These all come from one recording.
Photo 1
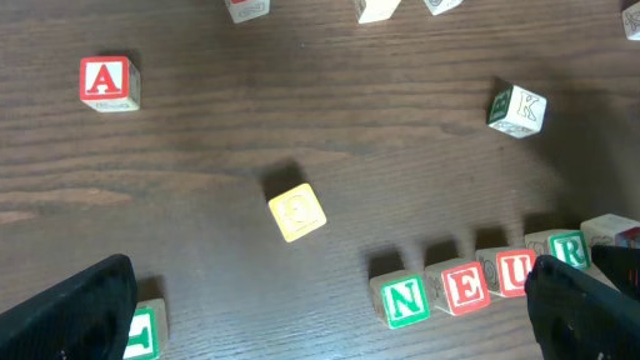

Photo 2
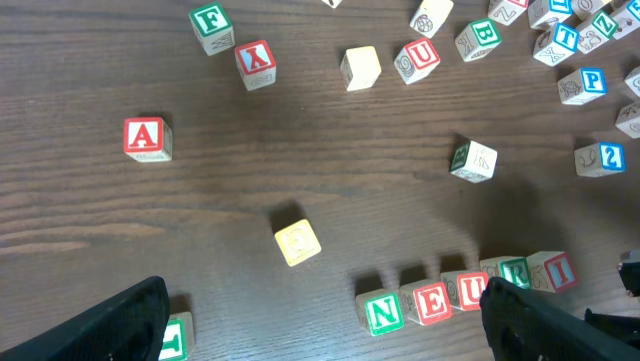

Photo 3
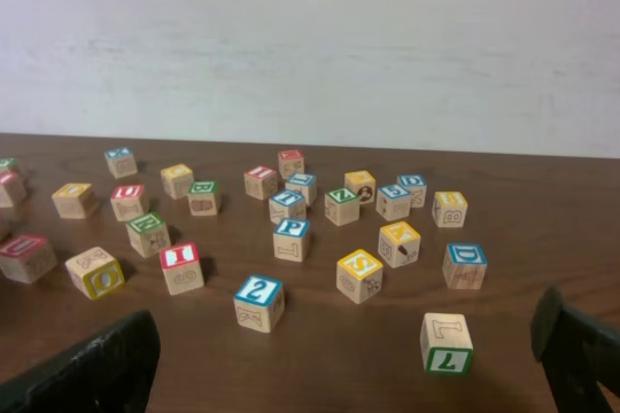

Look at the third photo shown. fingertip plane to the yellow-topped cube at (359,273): 18 centimeters
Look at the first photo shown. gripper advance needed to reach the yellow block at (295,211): 15 centimeters
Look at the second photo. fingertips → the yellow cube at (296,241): 18 centimeters
